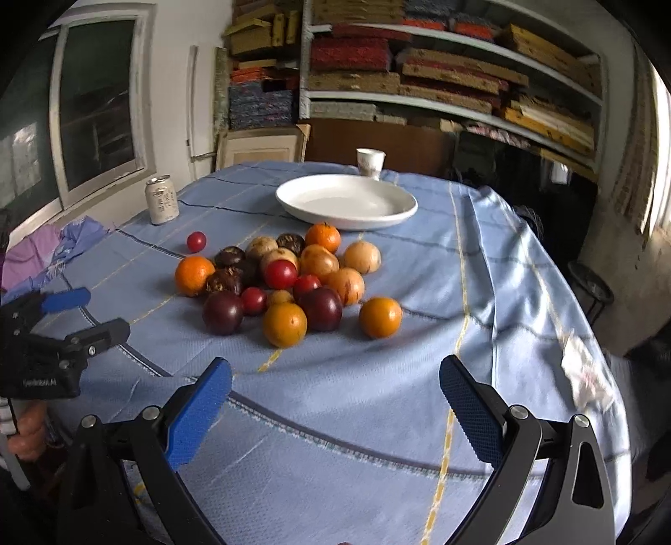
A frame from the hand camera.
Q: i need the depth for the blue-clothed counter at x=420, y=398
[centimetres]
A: 17.9 cm
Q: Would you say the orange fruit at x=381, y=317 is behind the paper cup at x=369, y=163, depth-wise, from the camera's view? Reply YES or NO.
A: NO
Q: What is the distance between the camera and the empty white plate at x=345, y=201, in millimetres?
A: 500 mm
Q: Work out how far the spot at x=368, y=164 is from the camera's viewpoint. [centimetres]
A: 60.6 cm
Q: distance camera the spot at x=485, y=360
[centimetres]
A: 20.3 cm
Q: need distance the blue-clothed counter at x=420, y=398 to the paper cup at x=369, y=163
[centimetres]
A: 58.4 cm
